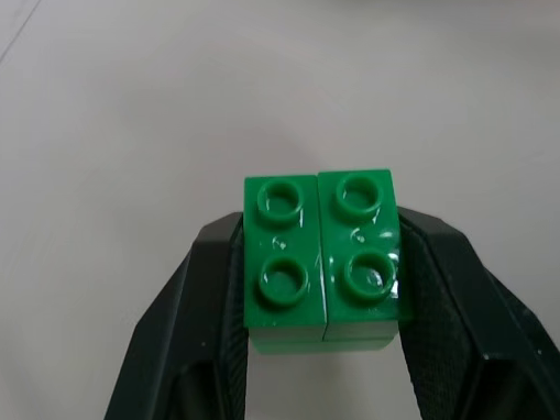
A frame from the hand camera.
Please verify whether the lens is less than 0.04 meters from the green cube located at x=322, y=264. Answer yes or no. no
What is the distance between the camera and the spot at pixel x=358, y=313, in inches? 3.1 inches
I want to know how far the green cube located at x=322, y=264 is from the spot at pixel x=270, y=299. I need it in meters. 0.012 meters
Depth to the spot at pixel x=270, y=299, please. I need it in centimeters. 7.9 centimeters
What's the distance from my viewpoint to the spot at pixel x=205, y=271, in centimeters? 7.4 centimeters
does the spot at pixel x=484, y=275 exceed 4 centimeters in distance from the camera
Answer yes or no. yes
